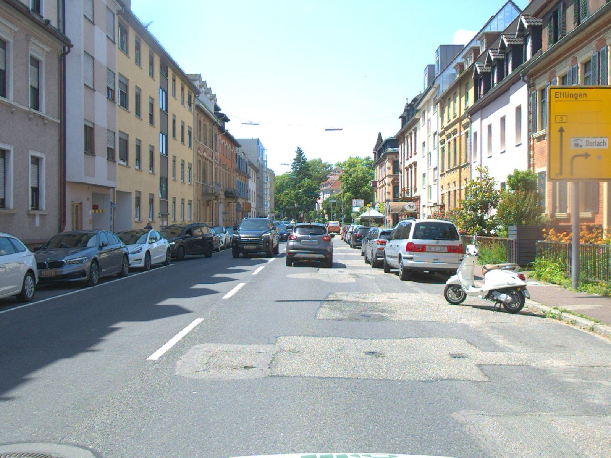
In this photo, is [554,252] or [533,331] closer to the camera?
[533,331]

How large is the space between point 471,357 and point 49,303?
938 centimetres

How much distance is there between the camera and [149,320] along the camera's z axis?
34.3 ft

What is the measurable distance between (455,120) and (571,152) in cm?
2790

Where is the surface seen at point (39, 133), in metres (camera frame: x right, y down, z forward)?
(-9.48, -3.27, 22.15)

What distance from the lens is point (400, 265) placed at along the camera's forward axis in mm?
18265

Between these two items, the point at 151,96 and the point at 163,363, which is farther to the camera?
the point at 151,96

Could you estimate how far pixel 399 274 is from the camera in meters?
20.2

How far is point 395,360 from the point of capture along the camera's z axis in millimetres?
7178

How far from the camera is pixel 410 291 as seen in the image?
15127mm

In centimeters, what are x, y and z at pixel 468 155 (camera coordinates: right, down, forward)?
(1021, -439, 3850)

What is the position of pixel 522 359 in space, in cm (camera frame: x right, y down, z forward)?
(258, 148, 729)

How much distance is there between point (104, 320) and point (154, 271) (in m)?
11.8

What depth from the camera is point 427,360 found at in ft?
23.1

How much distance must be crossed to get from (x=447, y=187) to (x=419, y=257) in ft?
90.5

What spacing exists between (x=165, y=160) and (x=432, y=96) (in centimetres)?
2301

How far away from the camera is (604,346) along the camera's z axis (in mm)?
8176

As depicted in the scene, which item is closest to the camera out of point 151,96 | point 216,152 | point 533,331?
point 533,331

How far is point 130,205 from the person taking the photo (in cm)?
3332

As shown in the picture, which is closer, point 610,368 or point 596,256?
point 610,368

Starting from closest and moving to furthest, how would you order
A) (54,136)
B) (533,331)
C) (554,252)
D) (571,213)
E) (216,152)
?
(533,331) < (554,252) < (571,213) < (54,136) < (216,152)

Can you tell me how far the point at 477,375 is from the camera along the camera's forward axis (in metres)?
6.45

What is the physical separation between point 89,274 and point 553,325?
452 inches
